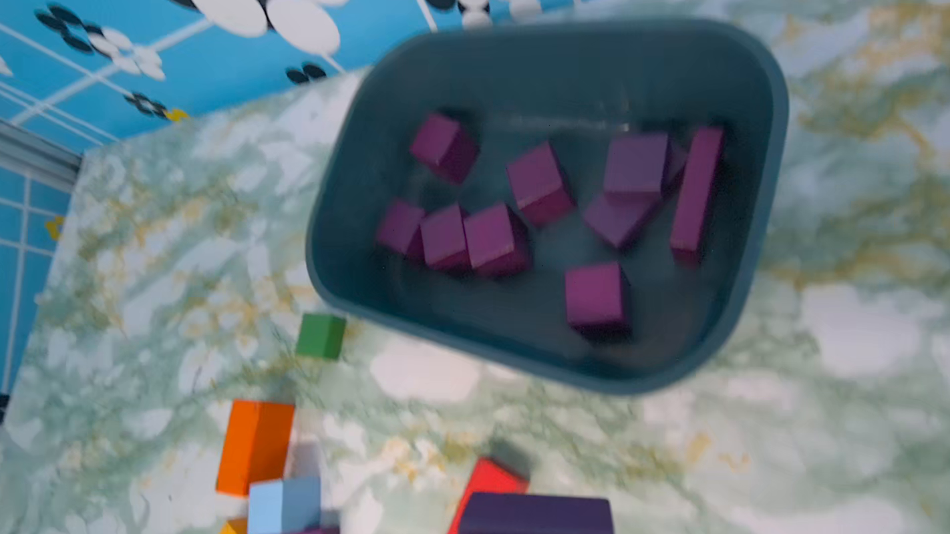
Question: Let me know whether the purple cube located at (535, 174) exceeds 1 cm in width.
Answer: Yes.

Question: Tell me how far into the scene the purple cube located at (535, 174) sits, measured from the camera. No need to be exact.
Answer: About 26 cm.

